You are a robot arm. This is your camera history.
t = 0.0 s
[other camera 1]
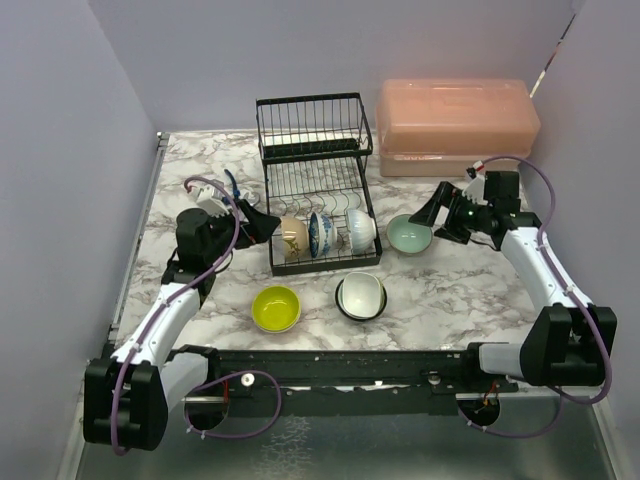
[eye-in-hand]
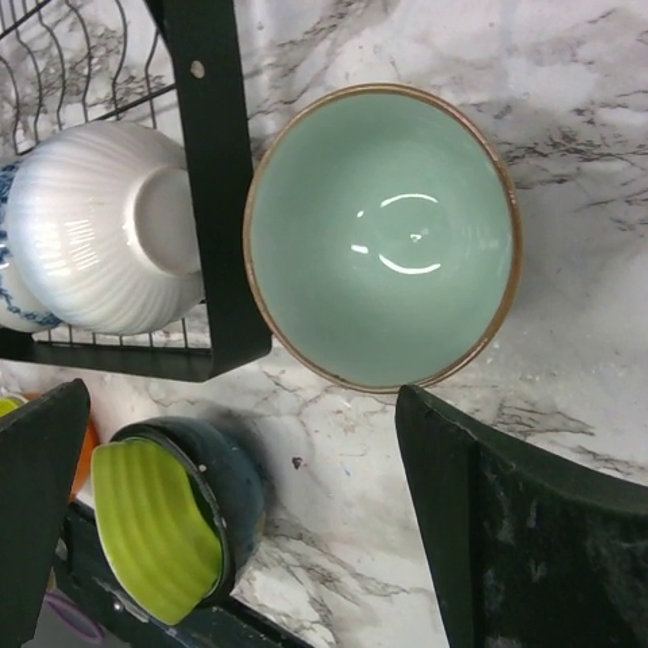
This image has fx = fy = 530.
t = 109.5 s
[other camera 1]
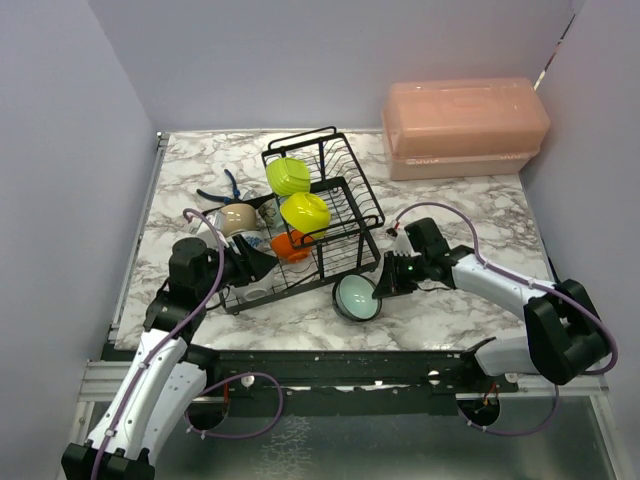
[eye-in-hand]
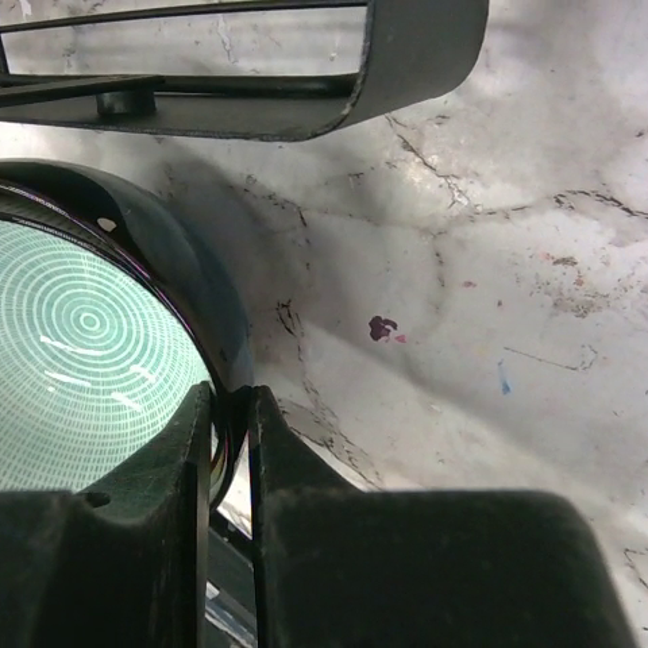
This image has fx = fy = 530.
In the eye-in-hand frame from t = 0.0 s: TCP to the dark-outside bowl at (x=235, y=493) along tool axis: 4.5 centimeters.
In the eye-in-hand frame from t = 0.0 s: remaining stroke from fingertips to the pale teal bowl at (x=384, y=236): 12.2 centimeters.
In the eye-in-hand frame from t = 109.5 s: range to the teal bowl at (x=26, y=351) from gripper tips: 9.1 centimeters.
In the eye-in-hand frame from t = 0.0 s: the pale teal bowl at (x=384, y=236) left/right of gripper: Right.
